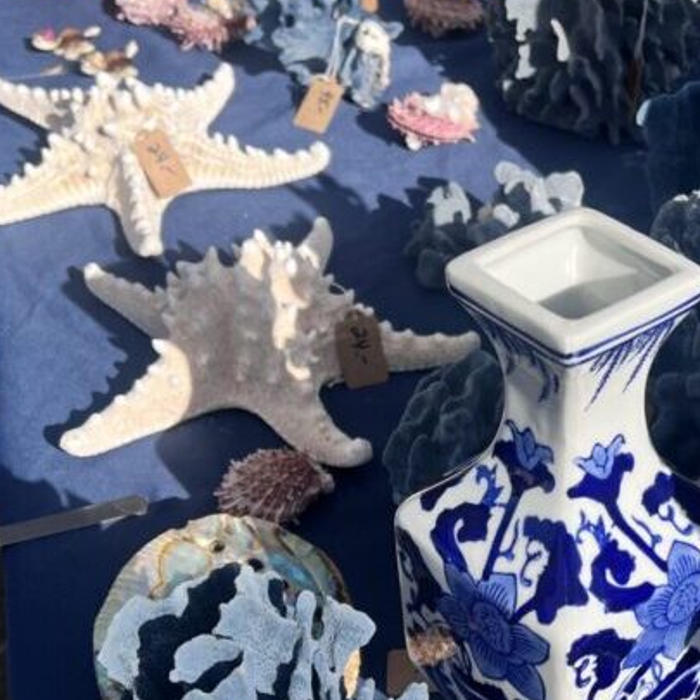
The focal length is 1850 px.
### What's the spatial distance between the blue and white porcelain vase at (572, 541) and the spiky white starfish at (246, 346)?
36.8 cm

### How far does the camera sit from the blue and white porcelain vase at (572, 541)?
72.1 cm

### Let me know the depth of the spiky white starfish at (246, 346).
102.1 cm

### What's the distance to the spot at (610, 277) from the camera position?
70.3 cm

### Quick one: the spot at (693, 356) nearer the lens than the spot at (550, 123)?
yes

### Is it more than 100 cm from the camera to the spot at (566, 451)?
no

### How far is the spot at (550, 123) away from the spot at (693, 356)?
60.6 cm

